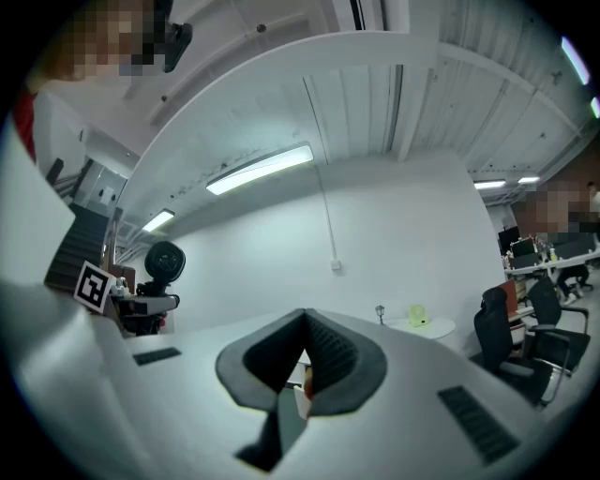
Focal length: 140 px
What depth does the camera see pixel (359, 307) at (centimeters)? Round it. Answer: Approximately 120 centimeters.
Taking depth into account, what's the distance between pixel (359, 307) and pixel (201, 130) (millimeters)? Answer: Best guess: 2351 millimeters.
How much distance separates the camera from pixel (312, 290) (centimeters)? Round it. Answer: Maybe 138 centimeters.
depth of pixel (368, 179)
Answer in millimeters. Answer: Somewhere near 1507 millimeters.
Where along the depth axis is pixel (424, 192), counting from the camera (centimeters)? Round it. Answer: Depth: 126 centimeters.
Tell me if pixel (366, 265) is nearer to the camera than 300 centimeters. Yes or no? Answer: Yes.
